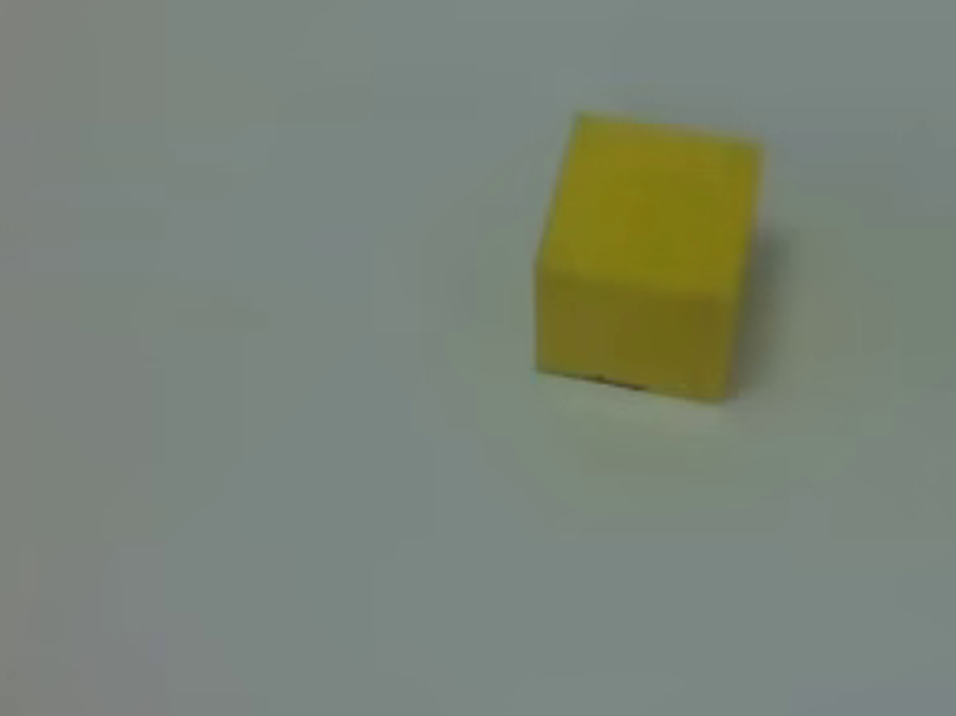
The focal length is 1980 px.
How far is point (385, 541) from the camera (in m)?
0.394
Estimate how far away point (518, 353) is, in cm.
42.3
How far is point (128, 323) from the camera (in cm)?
42.4
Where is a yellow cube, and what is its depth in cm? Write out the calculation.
Pixel: (651, 229)
Endpoints: (623, 387), (664, 129)
Span in pixels = √((664 − 623)² + (387 − 129)²) = 261 px
Physical span ≈ 5.4 cm
Depth = focal length × physical span / span in pixels = 1980 × 5.4 / 261 = 41.0 cm
